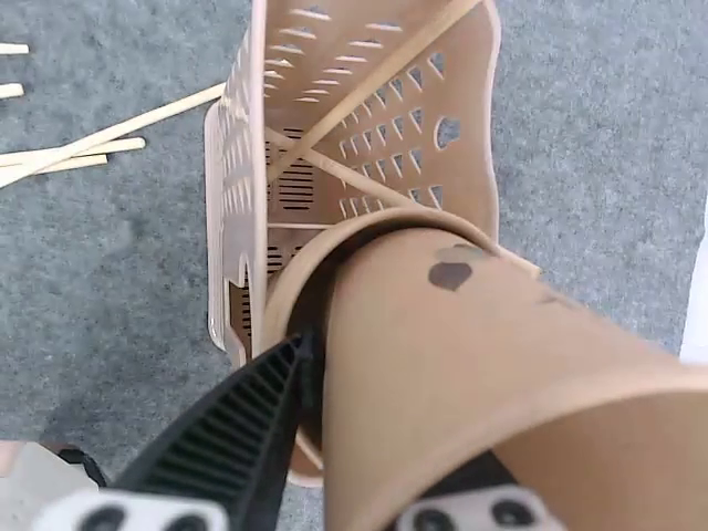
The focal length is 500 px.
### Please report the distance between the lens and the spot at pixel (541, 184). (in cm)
Roughly 36.0 centimeters

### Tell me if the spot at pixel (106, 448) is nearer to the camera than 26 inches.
Yes

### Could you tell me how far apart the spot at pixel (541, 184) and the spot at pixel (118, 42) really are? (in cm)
Roughly 27.9 centimeters

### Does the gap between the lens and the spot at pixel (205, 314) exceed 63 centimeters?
No

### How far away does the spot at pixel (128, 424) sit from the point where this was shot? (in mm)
Roughly 266 millimeters

